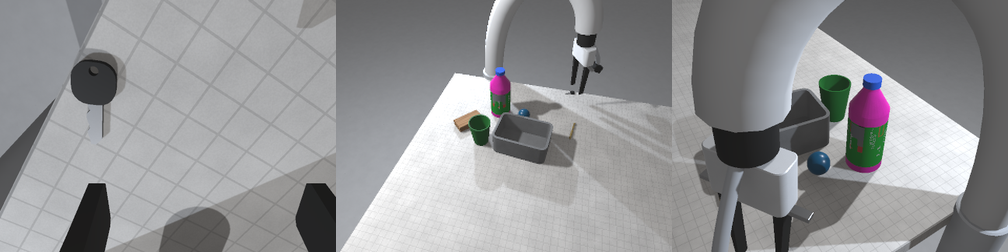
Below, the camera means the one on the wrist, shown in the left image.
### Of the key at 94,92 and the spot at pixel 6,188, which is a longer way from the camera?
the spot at pixel 6,188

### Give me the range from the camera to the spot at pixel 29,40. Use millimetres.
1025 mm

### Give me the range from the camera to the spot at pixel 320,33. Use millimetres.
116 mm

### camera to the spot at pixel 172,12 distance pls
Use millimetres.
112 mm

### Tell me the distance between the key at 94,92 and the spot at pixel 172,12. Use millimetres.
45 mm

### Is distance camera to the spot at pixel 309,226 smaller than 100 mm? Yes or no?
yes

